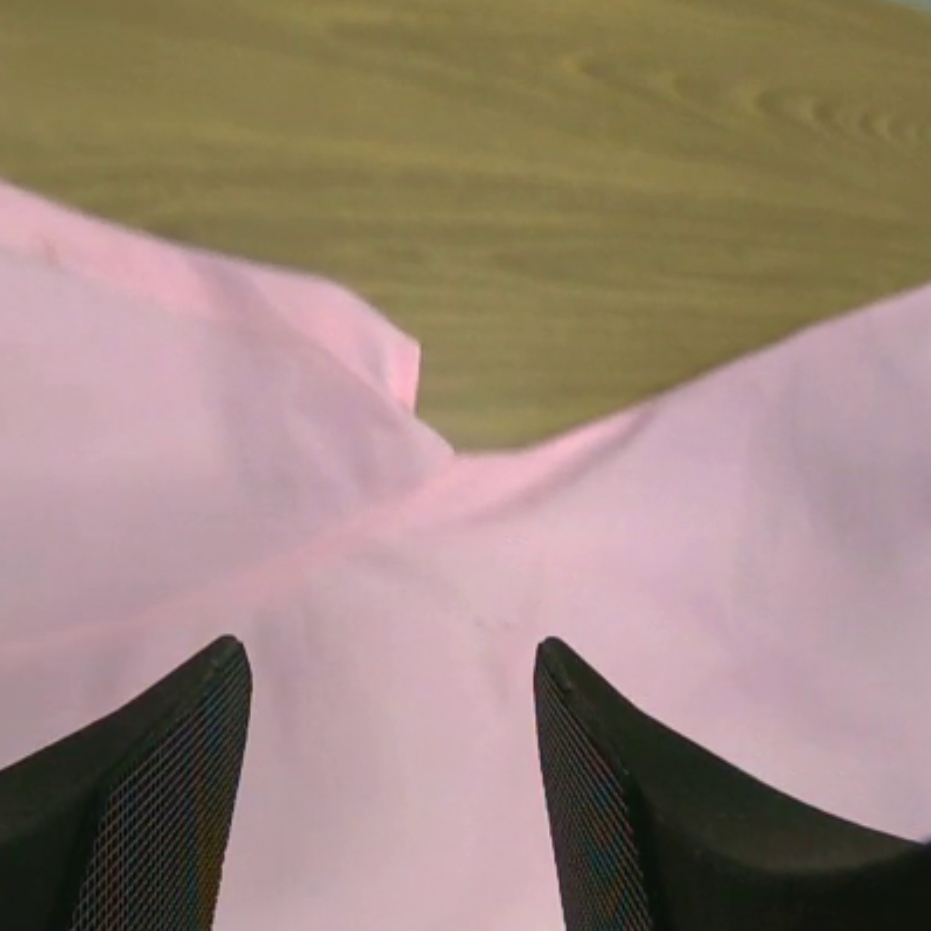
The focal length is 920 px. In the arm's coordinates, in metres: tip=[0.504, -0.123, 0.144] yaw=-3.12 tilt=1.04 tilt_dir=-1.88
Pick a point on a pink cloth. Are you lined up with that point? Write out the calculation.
Pink cloth: at (141, 447)
Where the gripper would land if lowered straight down: (191, 641)
Error right in the image ≈ -0.016 m
Error up in the image ≈ 0.053 m
Image right, in the arm's axes = (cos(yaw), sin(yaw)) = (cos(-3.12), sin(-3.12)) = (-1.000, -0.022)
Image up, in the arm's axes = (-sin(yaw), cos(yaw)) = (0.022, -1.000)
Move = error right × image right + error up × image up = -0.016 × (-1.000, -0.022) + 0.053 × (0.022, -1.000) = (0.017, -0.053) m
Target = tip + move = (0.504, -0.123) + (0.017, -0.053) = (0.521, -0.176) m
Distance to move = √(0.017² + (-0.053)²) = 0.056 m
Lined up (within 0.02 m)? 0.056 ≥ 0.02, so no
